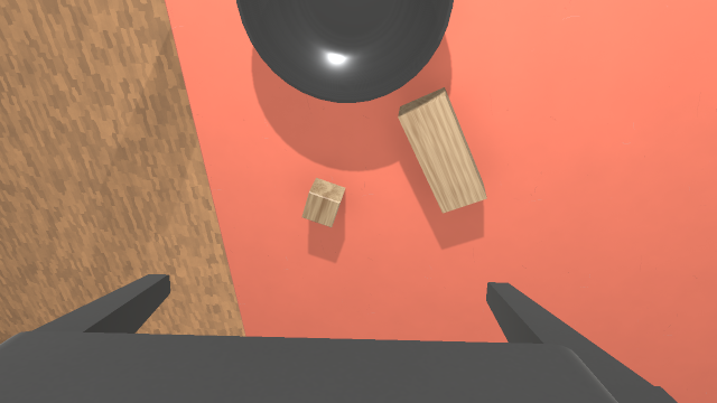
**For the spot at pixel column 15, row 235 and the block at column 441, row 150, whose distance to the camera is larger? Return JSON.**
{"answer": "spot at pixel column 15, row 235"}

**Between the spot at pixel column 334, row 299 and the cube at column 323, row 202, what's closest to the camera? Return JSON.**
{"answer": "cube at column 323, row 202"}

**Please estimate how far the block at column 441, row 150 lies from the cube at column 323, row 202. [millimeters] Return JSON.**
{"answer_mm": 133}

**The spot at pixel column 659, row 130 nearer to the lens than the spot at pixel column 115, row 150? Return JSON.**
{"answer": true}

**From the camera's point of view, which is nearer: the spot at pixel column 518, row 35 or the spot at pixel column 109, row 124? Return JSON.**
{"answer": "spot at pixel column 518, row 35"}

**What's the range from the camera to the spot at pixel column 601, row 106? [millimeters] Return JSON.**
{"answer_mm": 395}

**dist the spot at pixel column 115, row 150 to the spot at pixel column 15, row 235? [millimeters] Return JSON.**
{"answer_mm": 596}

